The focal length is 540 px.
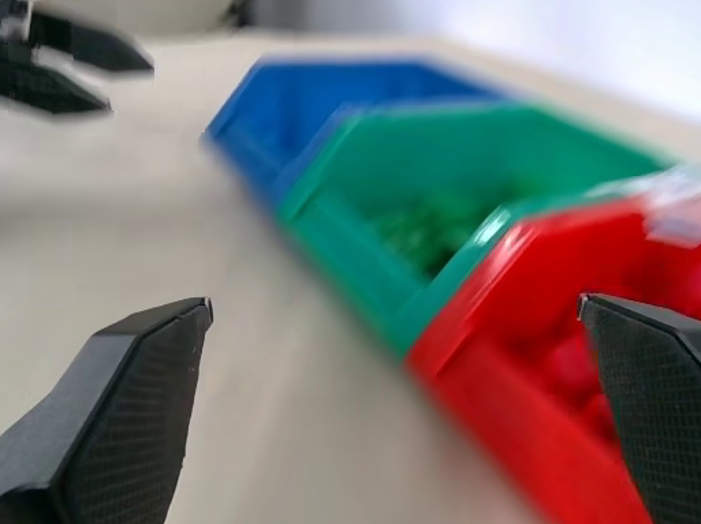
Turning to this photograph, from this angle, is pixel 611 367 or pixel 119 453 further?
pixel 611 367

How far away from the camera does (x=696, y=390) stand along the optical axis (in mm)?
66

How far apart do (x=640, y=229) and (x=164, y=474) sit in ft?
0.701

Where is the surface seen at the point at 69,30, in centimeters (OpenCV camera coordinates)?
(-17.4, -14.4, 34.6)

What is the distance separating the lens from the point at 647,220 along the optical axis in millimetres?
223

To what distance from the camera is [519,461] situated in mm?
174

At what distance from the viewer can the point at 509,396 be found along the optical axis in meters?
0.178

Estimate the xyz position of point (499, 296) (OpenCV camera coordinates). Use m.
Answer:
(0.053, 0.012, 0.192)

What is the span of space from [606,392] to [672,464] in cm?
2.2

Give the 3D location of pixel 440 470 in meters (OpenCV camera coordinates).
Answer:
(0.032, 0.074, 0.188)

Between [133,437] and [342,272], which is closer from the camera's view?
[133,437]

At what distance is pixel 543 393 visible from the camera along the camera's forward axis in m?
0.172

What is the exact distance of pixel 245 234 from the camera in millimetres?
324

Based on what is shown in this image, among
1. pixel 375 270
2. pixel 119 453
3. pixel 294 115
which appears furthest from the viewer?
pixel 294 115

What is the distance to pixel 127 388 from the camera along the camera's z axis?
6.8 centimetres

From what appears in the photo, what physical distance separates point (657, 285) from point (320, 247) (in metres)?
0.153

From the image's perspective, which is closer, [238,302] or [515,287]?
[515,287]

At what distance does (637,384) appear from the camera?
8.0cm

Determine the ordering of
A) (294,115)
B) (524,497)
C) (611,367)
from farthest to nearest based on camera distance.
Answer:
(294,115)
(524,497)
(611,367)

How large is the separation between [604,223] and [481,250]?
0.054 m

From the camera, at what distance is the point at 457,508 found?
0.176m

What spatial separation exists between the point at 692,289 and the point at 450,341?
0.106 meters

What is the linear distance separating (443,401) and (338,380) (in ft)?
0.158
